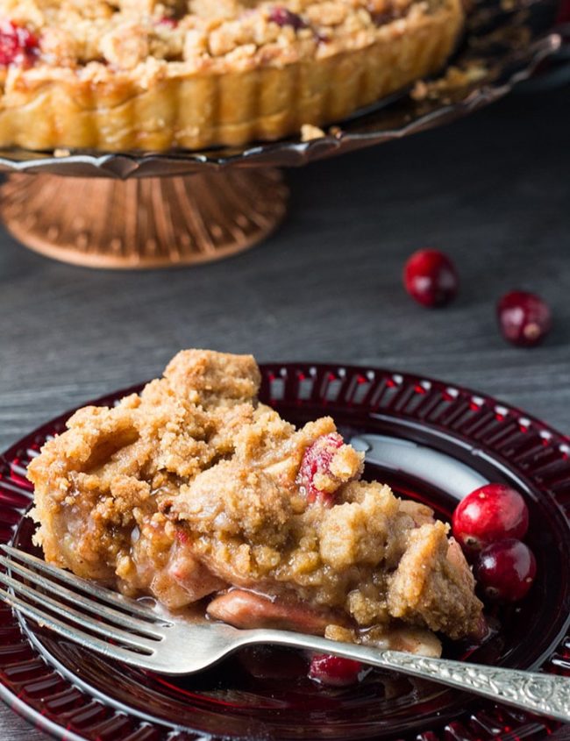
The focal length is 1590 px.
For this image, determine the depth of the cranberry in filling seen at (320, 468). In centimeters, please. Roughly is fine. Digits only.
38
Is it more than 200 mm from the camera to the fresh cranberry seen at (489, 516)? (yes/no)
yes
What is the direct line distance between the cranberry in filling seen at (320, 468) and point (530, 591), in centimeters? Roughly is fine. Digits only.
6
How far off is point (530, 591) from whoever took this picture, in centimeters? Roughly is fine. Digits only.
39
